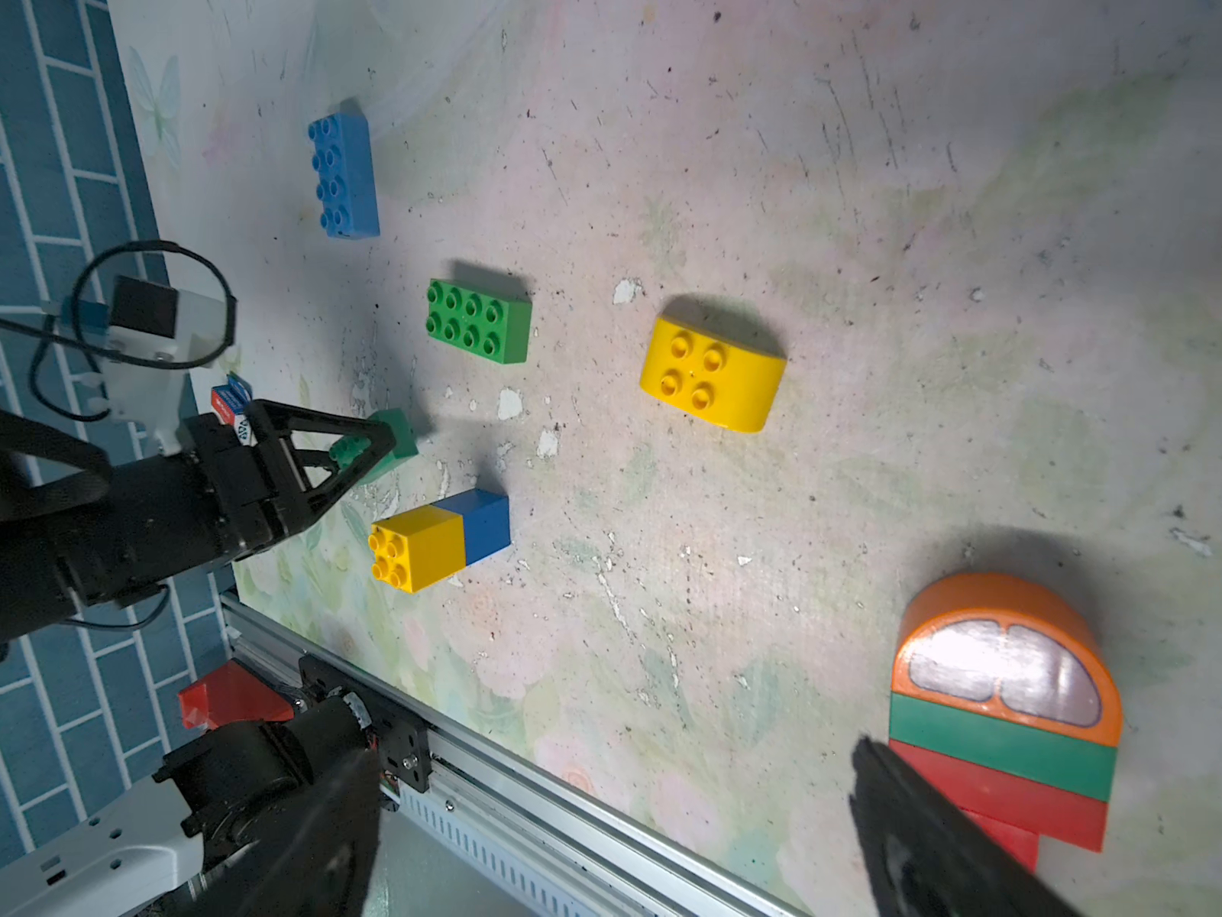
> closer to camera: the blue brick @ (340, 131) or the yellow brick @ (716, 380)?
The yellow brick
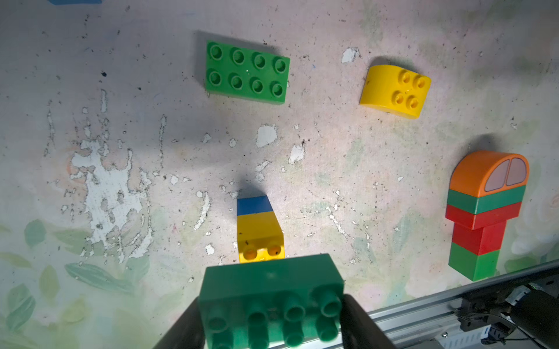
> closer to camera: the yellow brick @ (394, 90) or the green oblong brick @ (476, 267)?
The yellow brick
